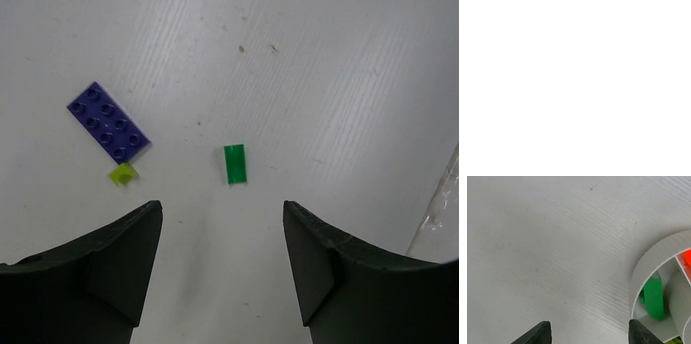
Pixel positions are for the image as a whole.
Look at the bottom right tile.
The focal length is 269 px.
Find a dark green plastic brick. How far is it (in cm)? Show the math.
Position in the image: (653, 297)
Edge pixels: (640, 300), (663, 295)
Apparent span = √((663 - 640)² + (300 - 295)²) = 24 px
Actual span ≈ 2.4 cm
Depth = focal length · actual span / apparent span = 269 · 2.4 / 24 = 26.9 cm
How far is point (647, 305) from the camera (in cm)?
28.7
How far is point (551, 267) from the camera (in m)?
0.34
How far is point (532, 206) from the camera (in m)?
0.31
